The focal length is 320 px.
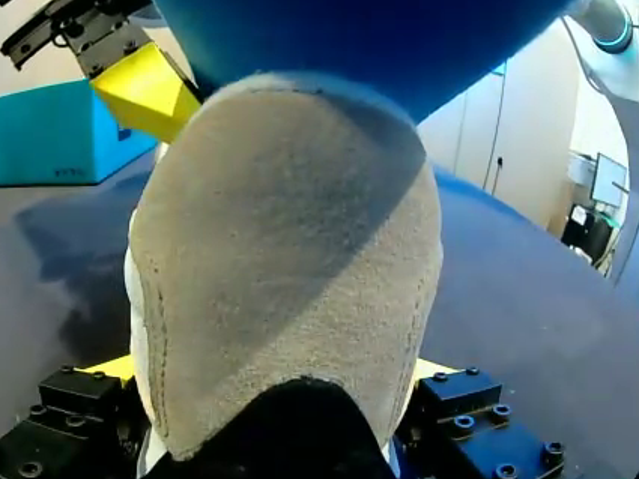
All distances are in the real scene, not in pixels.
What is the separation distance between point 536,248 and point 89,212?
1.701ft

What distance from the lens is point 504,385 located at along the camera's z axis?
145 mm

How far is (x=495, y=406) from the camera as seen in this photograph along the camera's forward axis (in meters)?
0.069

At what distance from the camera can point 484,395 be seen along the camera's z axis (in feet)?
0.231

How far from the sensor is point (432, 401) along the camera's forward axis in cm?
7.1

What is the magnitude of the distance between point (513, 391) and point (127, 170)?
0.506m

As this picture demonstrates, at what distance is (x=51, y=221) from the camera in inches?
9.08

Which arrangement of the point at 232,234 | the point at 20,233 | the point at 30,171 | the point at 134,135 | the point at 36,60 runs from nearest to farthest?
the point at 232,234, the point at 20,233, the point at 30,171, the point at 134,135, the point at 36,60

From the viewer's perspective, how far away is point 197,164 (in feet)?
0.165

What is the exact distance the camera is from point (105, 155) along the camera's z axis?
1.130ft

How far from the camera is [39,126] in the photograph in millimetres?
271

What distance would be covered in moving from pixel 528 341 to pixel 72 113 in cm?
50.9

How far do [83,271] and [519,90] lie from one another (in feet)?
9.100

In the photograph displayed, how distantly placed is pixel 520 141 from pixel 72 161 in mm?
2765

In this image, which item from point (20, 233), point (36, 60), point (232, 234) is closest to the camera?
point (232, 234)

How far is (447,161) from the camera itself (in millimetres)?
2249

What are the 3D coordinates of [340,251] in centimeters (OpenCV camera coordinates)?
(0.4, 0.2, 5.5)

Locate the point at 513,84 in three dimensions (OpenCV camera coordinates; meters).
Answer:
(1.570, -1.170, 1.937)

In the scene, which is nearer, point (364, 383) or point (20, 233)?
point (364, 383)

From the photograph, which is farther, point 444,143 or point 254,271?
point 444,143

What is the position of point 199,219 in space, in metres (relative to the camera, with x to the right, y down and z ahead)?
(-0.020, -0.003, 0.051)

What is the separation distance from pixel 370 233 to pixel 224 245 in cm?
2.5

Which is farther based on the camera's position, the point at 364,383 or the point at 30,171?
the point at 30,171
